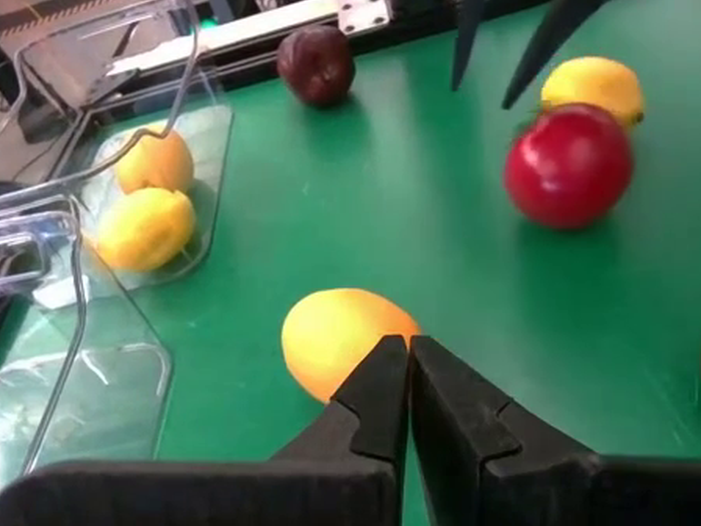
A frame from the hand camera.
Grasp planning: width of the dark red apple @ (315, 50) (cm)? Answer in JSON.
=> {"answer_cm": 6.5}
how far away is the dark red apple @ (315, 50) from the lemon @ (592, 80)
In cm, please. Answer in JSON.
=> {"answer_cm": 22.0}
